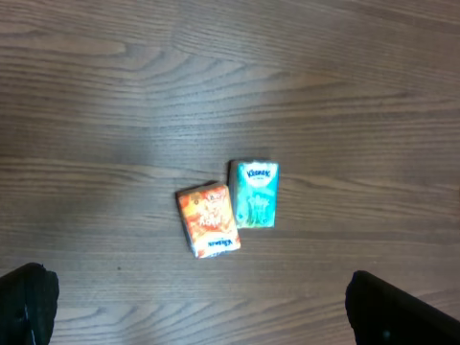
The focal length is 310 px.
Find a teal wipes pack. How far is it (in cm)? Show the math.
Location: (254, 175)
Edges: (254, 161), (254, 227)
Apparent size = 227 - 161 = 66 px
Actual size ≈ 7.3 cm
Distance = focal length × actual size / apparent size = 310 × 7.3 / 66 = 34.3 cm
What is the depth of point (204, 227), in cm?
33.0
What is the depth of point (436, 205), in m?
0.448
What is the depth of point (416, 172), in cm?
42.9
